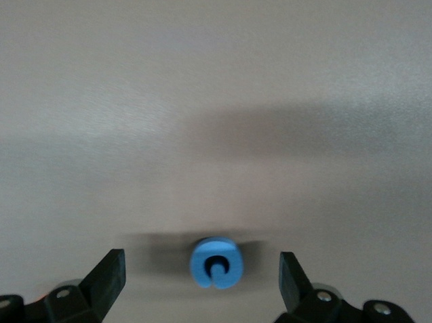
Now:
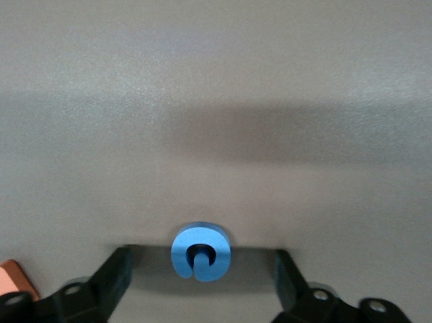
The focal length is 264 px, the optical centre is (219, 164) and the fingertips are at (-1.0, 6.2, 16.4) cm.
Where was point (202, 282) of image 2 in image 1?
[220, 289]
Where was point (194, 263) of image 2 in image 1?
[211, 273]
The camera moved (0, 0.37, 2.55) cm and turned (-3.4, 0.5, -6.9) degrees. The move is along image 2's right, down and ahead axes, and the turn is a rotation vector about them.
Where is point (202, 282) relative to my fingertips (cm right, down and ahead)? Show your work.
Match in image 1: (220, 289)
Lens distortion: small, but the point shifts too little to triangulate reliably
Estimated depth ≈ 14.9 cm
Right of the camera = (x − centre x) × depth ÷ focal length = (202 − 219) × 14.9 ÷ 264 = -1.0 cm
Down from the camera = (y − centre y) × depth ÷ focal length = (282 − 164) × 14.9 ÷ 264 = 6.7 cm
From the fingertips = (right, down, depth) − fingertips = (-1.0, 6.7, 14.9) − (-1.0, 6.2, 16.4) = (0.0, 0.5, -1.5) cm
Between the fingers? yes
